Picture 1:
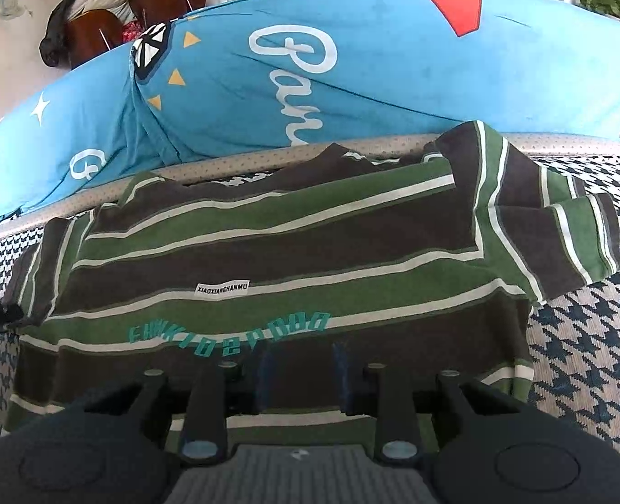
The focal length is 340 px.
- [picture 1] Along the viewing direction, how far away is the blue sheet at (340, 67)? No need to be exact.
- 295 mm
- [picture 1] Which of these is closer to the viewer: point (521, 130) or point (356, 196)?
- point (356, 196)
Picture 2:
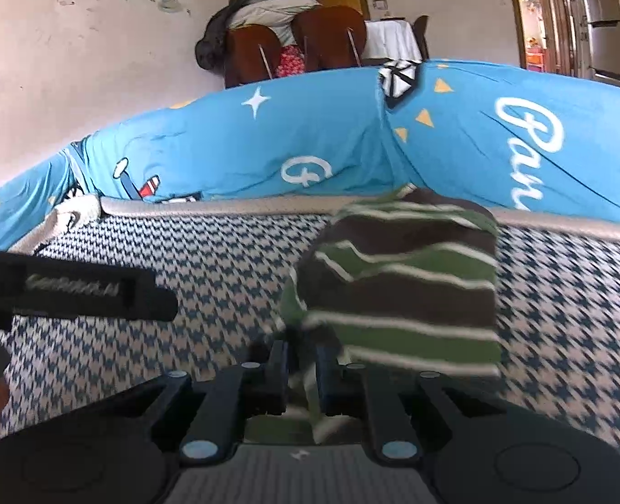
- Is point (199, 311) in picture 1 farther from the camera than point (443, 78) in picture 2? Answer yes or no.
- no
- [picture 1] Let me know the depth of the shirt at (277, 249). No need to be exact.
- 231 mm
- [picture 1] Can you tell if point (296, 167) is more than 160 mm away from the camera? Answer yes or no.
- yes
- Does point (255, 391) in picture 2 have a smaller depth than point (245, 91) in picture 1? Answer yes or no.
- yes
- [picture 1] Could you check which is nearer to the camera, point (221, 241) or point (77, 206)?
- point (221, 241)
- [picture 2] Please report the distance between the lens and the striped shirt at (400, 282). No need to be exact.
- 254 mm
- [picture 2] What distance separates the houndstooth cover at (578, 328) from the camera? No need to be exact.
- 197 mm
